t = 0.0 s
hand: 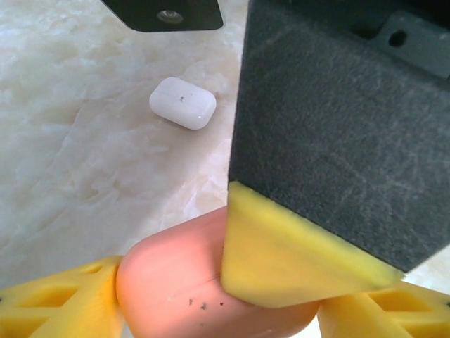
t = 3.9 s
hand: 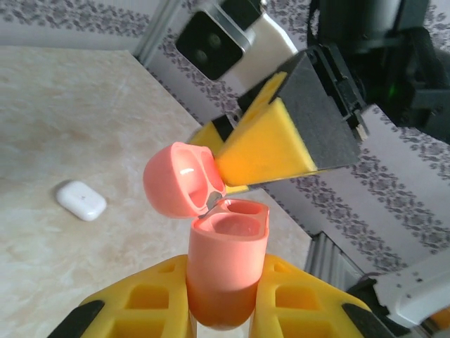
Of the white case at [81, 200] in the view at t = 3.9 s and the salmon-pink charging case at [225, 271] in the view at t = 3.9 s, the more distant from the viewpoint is the white case.
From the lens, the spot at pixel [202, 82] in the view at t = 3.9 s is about thirty-one inches away.
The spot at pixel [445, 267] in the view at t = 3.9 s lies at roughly fifteen inches from the camera.
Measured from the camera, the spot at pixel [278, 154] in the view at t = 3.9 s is five inches away.
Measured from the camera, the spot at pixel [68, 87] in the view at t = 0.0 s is eleven inches away.
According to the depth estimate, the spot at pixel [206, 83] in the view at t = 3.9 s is thirty inches from the camera.
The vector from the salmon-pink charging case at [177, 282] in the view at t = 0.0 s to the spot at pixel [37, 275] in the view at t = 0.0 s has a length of seven inches.
